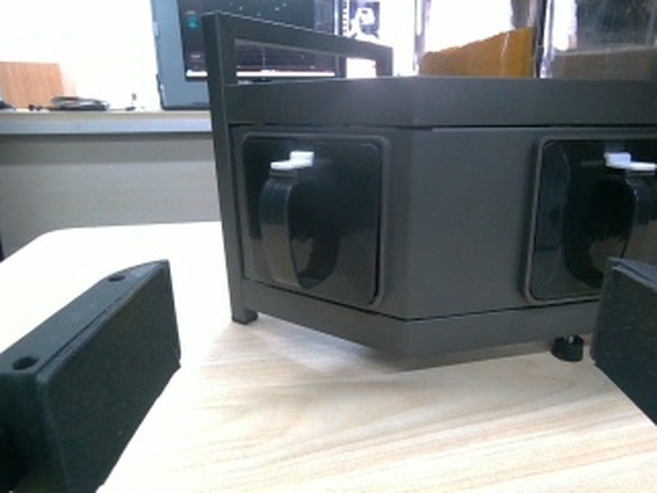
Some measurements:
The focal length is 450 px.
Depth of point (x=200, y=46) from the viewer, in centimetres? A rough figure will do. Looks like 173 centimetres.
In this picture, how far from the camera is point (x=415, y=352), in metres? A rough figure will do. It's 0.21 metres away.
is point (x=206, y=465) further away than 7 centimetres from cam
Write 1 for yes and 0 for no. 1
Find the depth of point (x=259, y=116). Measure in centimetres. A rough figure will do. About 22 centimetres.
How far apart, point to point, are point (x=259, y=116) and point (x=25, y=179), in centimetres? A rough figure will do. Straight line: 153 centimetres.
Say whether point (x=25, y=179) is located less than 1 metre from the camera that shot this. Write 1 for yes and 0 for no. 0
